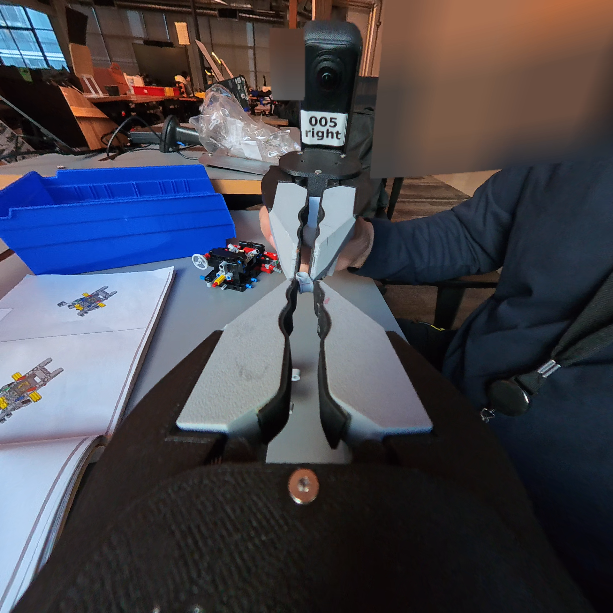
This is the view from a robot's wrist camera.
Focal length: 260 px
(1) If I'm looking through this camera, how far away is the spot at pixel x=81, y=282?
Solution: 36.1 centimeters
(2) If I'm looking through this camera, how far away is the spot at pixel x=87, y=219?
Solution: 34.2 centimeters
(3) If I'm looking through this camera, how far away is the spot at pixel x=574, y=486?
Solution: 18.8 centimeters
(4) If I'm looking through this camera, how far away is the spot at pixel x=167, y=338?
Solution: 29.2 centimeters
